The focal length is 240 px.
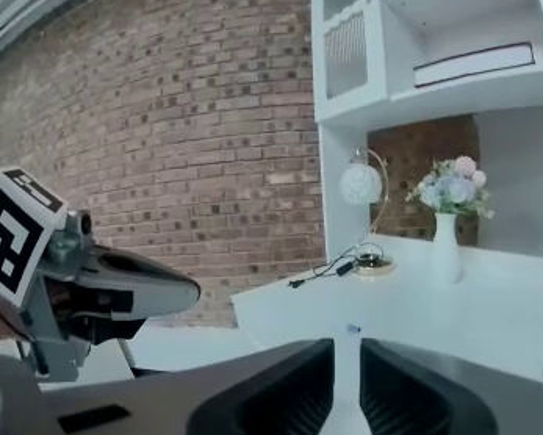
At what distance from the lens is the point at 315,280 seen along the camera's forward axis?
701 mm

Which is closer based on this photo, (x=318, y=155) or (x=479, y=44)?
(x=479, y=44)

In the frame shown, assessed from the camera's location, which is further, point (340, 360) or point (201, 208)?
point (201, 208)

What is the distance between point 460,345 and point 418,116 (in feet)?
2.164

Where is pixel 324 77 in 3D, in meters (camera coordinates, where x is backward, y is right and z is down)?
(-0.710, 0.149, -0.463)

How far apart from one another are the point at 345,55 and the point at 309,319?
2.438 feet

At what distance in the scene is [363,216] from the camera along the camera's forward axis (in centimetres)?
89.8

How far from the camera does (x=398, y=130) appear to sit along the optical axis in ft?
3.072

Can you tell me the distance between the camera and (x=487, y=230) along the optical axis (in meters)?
0.820

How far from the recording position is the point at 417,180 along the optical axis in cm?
94.8

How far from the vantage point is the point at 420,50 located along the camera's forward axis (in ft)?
1.888

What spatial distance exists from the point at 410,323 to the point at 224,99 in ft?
3.698

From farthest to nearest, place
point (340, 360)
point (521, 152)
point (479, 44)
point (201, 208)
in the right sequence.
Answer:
point (201, 208) → point (521, 152) → point (479, 44) → point (340, 360)

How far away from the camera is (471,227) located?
91.0 centimetres

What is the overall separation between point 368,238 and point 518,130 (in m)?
0.808

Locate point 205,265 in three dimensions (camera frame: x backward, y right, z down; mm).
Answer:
(-1200, -328, 230)

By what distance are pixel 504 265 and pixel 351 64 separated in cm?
74.6

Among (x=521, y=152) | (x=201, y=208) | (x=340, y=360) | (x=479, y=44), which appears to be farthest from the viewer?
(x=201, y=208)

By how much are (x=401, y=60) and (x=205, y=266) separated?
1169 mm

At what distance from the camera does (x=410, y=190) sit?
3.153 ft

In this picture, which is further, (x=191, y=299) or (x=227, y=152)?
(x=227, y=152)

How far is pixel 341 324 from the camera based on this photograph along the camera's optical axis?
1.479 ft

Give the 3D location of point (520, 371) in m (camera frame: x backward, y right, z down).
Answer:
(-0.179, 0.346, 0.237)
